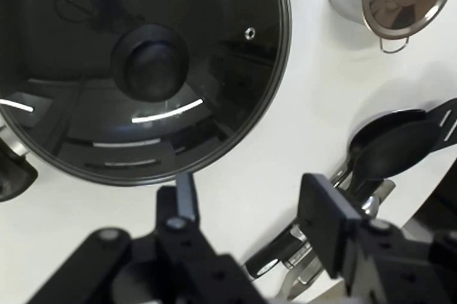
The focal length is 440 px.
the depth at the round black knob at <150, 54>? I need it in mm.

291 mm.

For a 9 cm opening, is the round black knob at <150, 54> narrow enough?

Yes.

